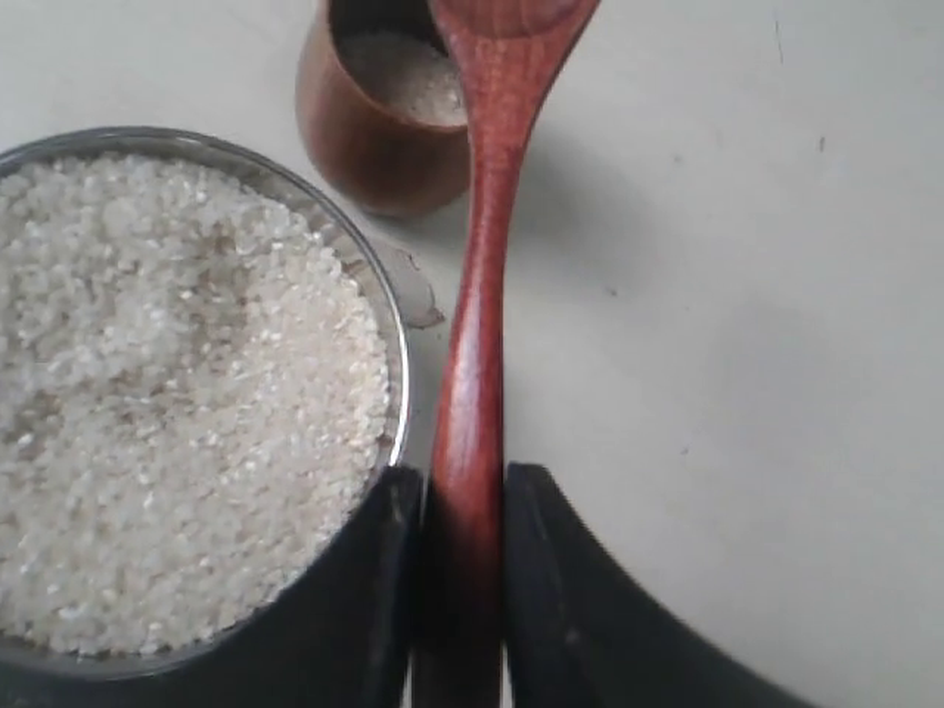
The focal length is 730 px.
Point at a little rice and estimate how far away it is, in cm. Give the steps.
Position in the image: (195, 401)
Endpoints: (193, 165), (193, 640)
Size in the image = 640 - 165 = 475 px
Physical size ~ 12.7 cm
Depth = focal length * physical size / size in the image = 730 * 12.7 / 475 = 19.5 cm
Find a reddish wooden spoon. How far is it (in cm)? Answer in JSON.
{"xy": [509, 44], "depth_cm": 12.6}
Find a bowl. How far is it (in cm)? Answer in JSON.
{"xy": [335, 227], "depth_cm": 21.6}
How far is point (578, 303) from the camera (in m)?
0.30
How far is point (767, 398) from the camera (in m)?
0.32
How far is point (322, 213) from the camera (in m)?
0.21
